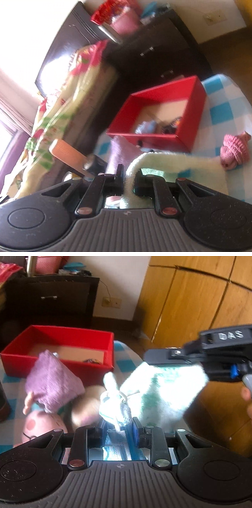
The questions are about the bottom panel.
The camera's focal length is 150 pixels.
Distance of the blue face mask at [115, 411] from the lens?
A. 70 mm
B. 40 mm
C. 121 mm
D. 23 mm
C

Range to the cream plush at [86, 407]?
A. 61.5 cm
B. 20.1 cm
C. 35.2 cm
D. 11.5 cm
B

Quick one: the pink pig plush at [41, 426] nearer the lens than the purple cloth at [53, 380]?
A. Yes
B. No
A

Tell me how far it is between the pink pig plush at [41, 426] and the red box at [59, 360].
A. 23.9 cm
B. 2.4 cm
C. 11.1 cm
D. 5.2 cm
C

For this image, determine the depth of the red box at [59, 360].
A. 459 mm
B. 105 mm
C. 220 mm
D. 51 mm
C

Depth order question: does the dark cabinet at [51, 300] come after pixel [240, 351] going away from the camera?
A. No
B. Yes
B

